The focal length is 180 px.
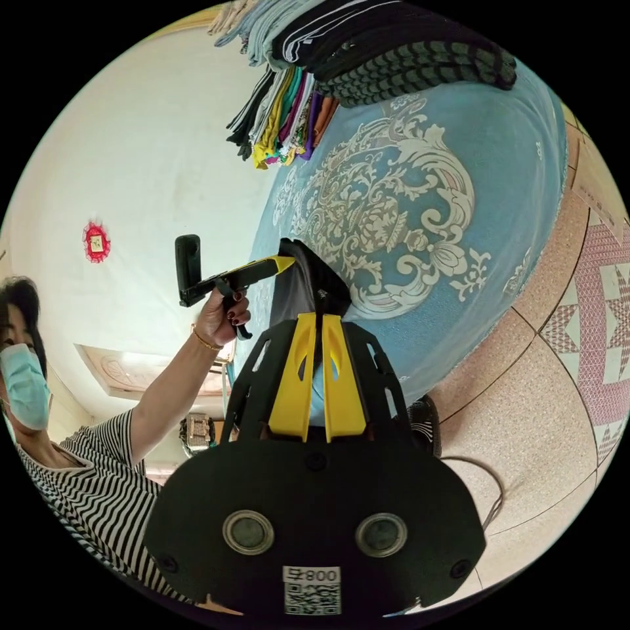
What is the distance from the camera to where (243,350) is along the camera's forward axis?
101.0 cm

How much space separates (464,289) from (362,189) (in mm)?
171

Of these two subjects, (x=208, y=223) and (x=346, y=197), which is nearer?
(x=346, y=197)

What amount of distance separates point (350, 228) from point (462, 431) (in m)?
0.672

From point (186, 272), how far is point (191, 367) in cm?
16.6

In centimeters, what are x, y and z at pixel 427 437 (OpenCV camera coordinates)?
(35.4, 35.8, 44.0)

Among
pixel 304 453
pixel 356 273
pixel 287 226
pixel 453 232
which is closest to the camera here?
pixel 304 453

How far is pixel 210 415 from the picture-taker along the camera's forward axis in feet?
6.408

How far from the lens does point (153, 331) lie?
1.011 meters

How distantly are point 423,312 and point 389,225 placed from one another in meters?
0.089

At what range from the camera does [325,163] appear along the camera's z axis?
0.951ft

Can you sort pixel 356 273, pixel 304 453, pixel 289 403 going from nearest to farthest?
pixel 304 453 → pixel 289 403 → pixel 356 273

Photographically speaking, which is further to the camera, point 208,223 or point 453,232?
point 208,223

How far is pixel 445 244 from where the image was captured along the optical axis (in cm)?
11.8

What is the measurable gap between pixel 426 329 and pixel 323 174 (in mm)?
332

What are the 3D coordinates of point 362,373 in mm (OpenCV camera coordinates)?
(22, 23, 78)

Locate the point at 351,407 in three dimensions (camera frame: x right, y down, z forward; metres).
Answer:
(0.015, 0.033, 0.066)

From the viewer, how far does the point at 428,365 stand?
0.198m

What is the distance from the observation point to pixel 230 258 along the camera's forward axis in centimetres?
90.8

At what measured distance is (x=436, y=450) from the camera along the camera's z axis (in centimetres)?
44.2

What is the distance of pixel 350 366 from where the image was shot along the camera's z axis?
82mm

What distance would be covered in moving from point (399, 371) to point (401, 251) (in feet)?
0.419
